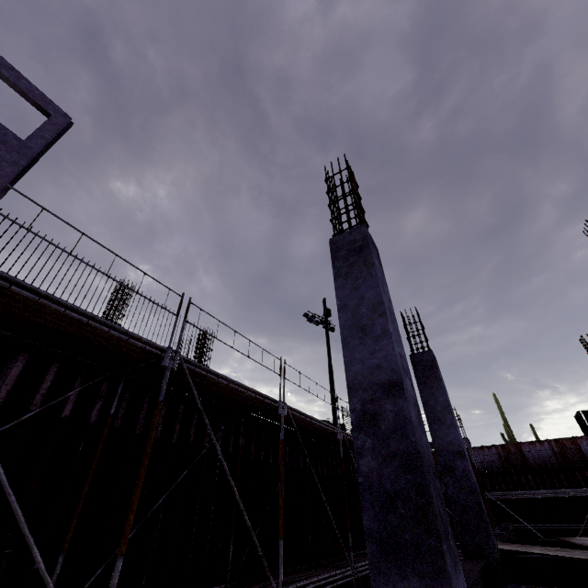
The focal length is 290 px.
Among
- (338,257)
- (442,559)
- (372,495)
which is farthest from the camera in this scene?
(338,257)

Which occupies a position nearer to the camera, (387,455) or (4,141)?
(387,455)

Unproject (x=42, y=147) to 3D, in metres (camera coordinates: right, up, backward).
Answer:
(-10.02, 5.84, -11.72)

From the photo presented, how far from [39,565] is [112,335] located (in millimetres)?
3097

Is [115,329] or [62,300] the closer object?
[62,300]

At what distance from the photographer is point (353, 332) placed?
3.57m

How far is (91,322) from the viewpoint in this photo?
4703mm

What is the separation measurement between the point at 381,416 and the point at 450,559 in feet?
3.63

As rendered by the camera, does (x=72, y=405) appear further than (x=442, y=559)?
Yes

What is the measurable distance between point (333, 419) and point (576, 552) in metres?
13.4

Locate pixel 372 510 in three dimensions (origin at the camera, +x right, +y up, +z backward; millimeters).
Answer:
(682, -1877, -2551)

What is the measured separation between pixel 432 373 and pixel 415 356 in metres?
0.60

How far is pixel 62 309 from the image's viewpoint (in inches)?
174

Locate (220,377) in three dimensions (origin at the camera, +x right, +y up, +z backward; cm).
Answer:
(-175, -199, -704)

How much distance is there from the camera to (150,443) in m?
4.87

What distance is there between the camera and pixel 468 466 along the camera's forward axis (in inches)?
246

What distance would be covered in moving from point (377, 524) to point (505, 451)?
3253 cm

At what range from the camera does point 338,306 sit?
12.8ft

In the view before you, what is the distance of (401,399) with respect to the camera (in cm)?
289

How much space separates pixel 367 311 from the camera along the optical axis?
361 centimetres

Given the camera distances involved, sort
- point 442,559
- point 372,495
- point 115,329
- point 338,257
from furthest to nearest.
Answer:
point 115,329, point 338,257, point 372,495, point 442,559

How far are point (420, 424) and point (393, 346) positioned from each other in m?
0.82

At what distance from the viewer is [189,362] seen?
20.9ft
